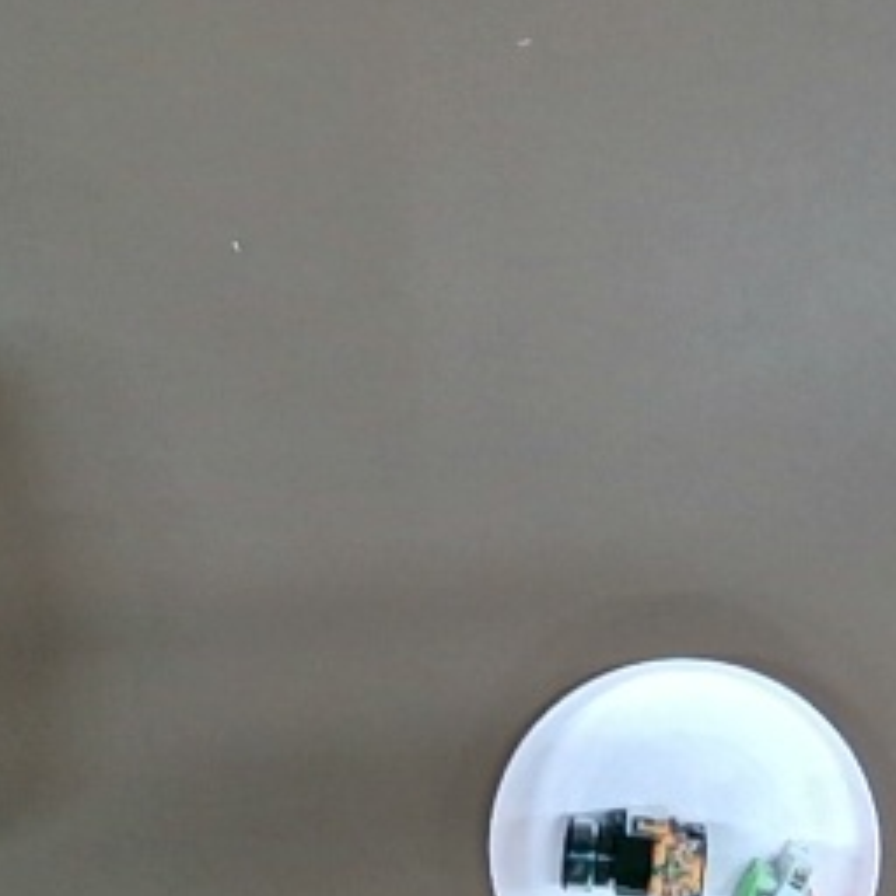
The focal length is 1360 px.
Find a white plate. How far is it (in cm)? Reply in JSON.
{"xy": [708, 743], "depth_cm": 65.0}
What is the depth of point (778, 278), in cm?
64.1
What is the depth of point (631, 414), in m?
0.65
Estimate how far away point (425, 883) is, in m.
0.67
